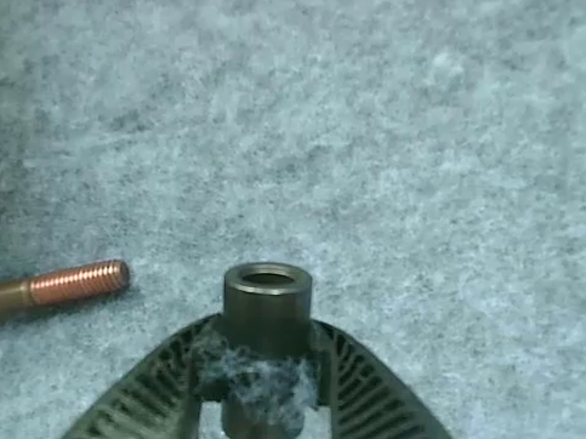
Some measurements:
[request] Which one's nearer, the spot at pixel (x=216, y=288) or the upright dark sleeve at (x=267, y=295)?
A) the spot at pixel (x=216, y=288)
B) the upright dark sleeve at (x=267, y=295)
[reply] B
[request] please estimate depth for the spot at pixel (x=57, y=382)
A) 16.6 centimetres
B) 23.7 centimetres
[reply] A
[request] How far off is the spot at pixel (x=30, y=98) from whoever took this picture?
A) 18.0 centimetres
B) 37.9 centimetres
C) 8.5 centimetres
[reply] A
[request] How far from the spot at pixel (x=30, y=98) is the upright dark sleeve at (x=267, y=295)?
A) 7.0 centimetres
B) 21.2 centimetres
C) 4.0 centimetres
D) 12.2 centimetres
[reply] D
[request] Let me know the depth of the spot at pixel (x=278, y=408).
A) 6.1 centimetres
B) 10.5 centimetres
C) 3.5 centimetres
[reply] B
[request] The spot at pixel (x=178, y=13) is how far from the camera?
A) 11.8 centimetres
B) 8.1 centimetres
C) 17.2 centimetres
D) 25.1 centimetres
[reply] C
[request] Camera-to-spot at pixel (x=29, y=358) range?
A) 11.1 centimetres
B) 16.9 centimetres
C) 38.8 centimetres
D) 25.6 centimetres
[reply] B
